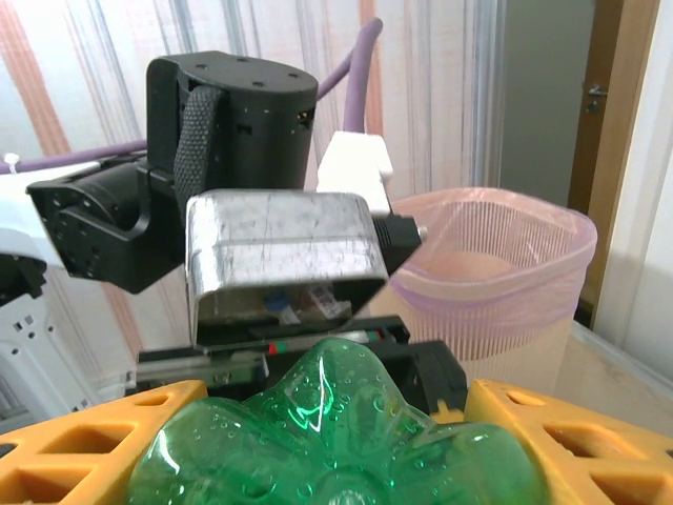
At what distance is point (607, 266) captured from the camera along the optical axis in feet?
2.513

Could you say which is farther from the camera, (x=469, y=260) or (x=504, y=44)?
(x=504, y=44)

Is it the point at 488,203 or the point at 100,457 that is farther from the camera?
the point at 488,203

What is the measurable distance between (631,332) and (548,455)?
870 millimetres

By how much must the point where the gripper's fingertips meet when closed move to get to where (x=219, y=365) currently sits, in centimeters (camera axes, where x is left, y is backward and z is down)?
(3.8, -4.1, 0.4)

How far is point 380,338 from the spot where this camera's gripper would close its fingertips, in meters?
0.064

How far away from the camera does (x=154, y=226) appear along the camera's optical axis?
0.206 meters

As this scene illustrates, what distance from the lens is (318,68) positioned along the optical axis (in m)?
0.708

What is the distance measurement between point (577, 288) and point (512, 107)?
2342 mm

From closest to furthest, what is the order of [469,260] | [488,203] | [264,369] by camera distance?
1. [264,369]
2. [488,203]
3. [469,260]

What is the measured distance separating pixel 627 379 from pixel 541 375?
0.249m

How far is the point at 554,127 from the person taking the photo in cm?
221.1

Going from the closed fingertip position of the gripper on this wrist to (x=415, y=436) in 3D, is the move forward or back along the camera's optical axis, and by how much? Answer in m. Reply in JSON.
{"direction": "back", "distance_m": 0.022}

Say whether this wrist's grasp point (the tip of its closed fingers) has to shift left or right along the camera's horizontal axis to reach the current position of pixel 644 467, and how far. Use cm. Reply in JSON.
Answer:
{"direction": "right", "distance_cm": 4.3}

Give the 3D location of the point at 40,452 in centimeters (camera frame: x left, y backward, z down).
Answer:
(4.4, -6.2, 3.1)

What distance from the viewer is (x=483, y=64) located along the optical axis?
31.18 inches

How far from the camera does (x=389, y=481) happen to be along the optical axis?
0.064 meters

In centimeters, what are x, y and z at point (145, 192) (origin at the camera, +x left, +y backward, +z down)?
(9.0, -19.7, -2.8)

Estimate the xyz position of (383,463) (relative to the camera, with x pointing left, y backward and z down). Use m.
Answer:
(-0.008, -0.067, 0.035)

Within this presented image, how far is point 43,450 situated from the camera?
63mm

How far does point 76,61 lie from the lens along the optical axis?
0.591 metres

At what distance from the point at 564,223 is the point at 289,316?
0.480m

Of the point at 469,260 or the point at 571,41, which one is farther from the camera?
the point at 571,41

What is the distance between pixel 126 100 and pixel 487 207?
570mm

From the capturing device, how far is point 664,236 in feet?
2.150

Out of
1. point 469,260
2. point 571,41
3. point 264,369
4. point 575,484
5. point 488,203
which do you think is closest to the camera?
point 575,484
